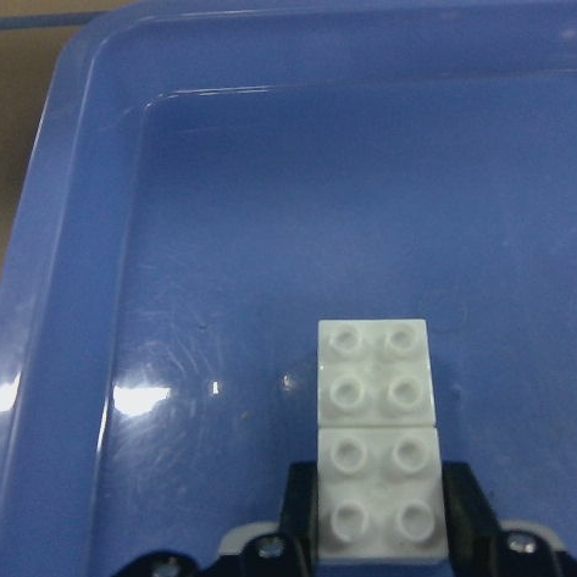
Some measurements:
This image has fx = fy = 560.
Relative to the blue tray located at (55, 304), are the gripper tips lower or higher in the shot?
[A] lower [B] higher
[A] lower
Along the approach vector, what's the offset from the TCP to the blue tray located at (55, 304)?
1.2 cm
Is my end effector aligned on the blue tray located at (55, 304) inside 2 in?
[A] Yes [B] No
[B] No
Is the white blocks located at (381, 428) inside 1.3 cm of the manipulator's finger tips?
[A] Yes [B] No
[B] No
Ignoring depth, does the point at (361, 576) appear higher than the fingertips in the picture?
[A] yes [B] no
[B] no
